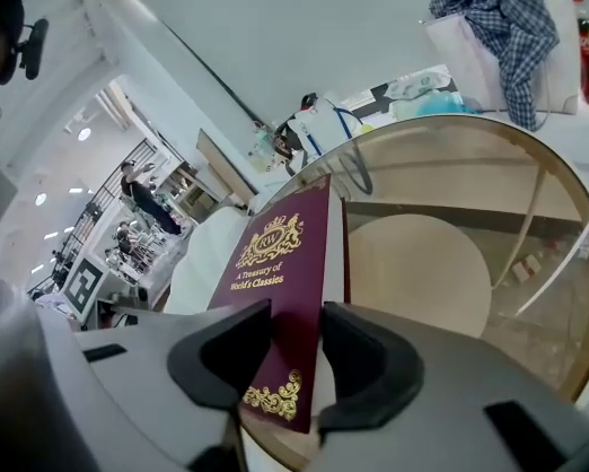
The spot at pixel (194, 295) sits 81.6 cm from the camera.
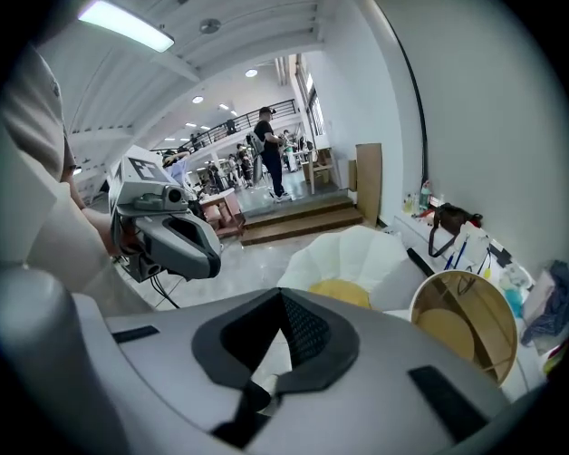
The spot at pixel (255, 241) sits 203.8 cm from the camera.
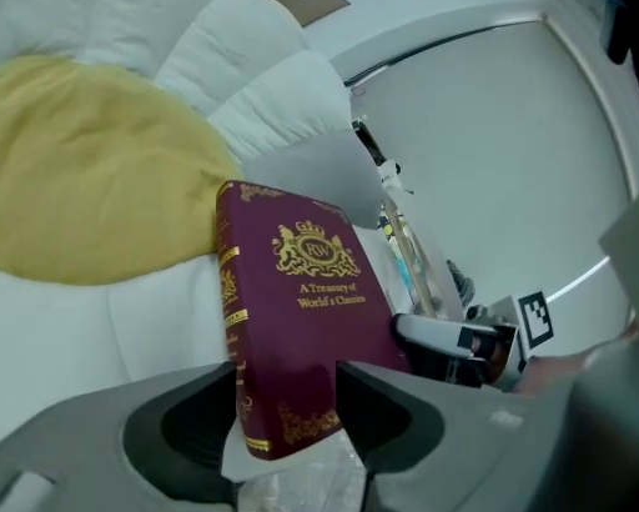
The book at pixel (302, 291) sits 14.3 cm from the camera.
